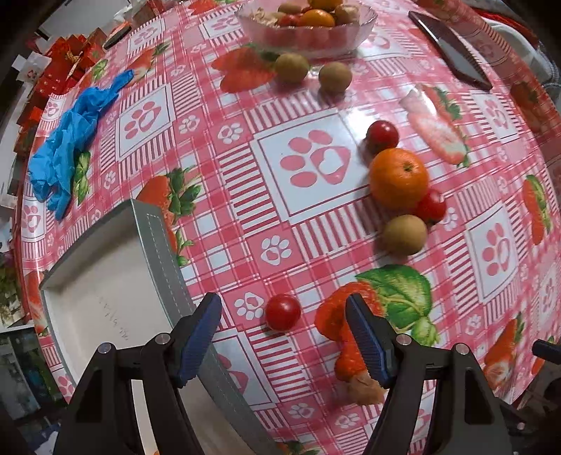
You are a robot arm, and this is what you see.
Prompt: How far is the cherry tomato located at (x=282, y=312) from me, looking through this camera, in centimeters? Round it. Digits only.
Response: 12

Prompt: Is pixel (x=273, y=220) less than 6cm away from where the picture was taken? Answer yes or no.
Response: no

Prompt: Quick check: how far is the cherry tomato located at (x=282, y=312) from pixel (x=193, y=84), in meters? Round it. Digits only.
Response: 0.21

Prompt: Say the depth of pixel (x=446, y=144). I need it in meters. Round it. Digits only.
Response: 0.13

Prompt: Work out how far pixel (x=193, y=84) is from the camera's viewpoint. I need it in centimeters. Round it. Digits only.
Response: 16

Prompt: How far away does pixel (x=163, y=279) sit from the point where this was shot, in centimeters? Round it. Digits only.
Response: 12

